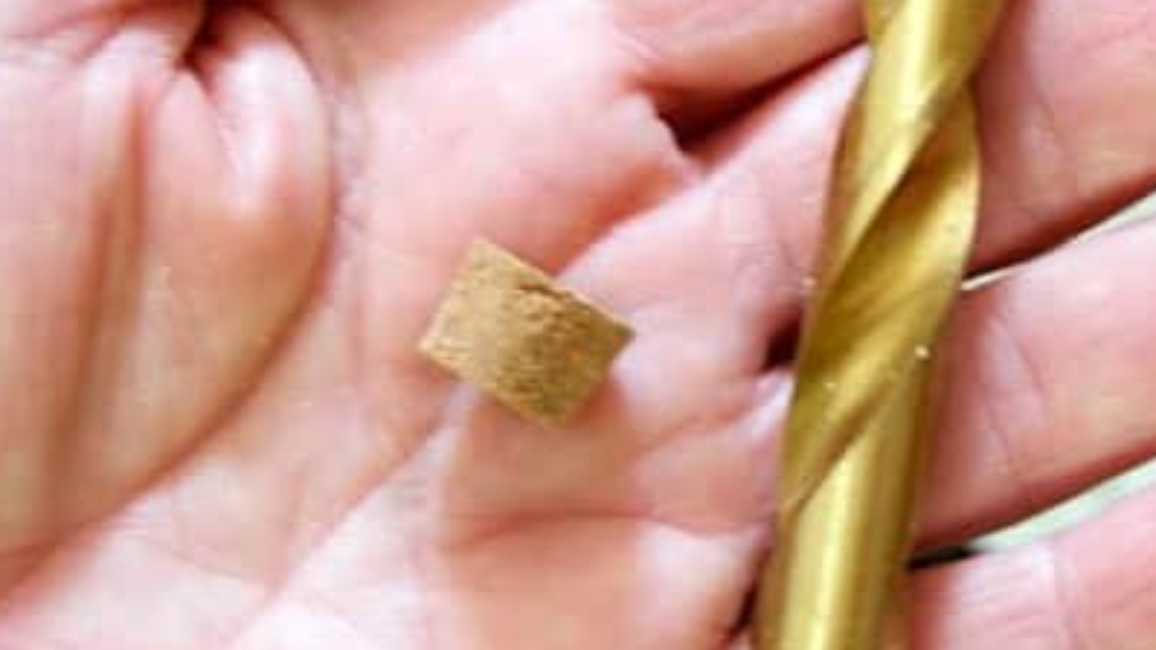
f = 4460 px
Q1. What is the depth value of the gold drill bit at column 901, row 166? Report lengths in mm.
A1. 352

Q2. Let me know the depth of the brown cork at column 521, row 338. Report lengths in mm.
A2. 350

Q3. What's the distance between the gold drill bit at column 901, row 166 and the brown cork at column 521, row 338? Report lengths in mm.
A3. 33

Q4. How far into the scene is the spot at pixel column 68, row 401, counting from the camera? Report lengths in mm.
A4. 354

